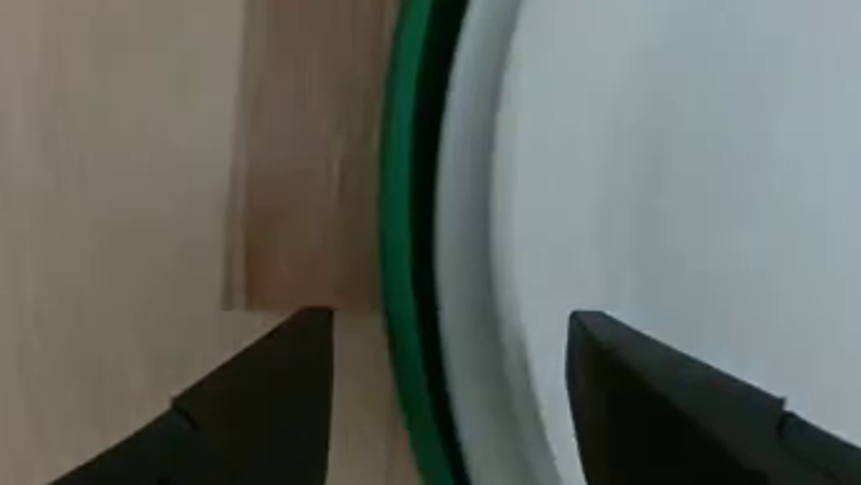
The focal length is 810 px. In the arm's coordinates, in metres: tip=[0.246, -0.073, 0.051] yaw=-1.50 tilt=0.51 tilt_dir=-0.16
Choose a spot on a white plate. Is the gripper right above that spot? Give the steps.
White plate: pixel (829, 128)
Spot straight below the gripper: (449, 349)
Error right in the picture ≈ 0.069 m
Error up in the picture ≈ 0.036 m
Picture right, in the arm's axes = (cos(yaw), sin(yaw)) = (cos(-1.50), sin(-1.50)) = (0.071, -0.997)
Picture up, in the arm's axes = (-sin(yaw), cos(yaw)) = (0.997, 0.071)
Move = error right × picture right + error up × picture up = 0.069 × (0.071, -0.997) + 0.036 × (0.997, 0.071) = (0.041, -0.066) m
Goal = tip + move = (0.246, -0.073) + (0.041, -0.066) = (0.287, -0.139) m
Length of the move = √(0.041² + (-0.066)²) = 0.078 m
Lined up (within 0.02 m)? 0.078 ≥ 0.02, so no
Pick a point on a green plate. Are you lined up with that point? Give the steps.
Green plate: pixel (414, 73)
Spot straight below the gripper: (449, 349)
Error right in the picture ≈ -0.005 m
Error up in the picture ≈ 0.037 m
Picture right, in the arm's axes = (cos(yaw), sin(yaw)) = (cos(-1.50), sin(-1.50)) = (0.071, -0.997)
Picture up, in the arm's axes = (-sin(yaw), cos(yaw)) = (0.997, 0.071)
Move = error right × picture right + error up × picture up = -0.005 × (0.071, -0.997) + 0.037 × (0.997, 0.071) = (0.037, 0.008) m
Goal = tip + move = (0.246, -0.073) + (0.037, 0.008) = (0.283, -0.065) m
Length of the move = √(0.037² + 0.008²) = 0.038 m
Lined up (within 0.02 m)? 0.038 ≥ 0.02, so no
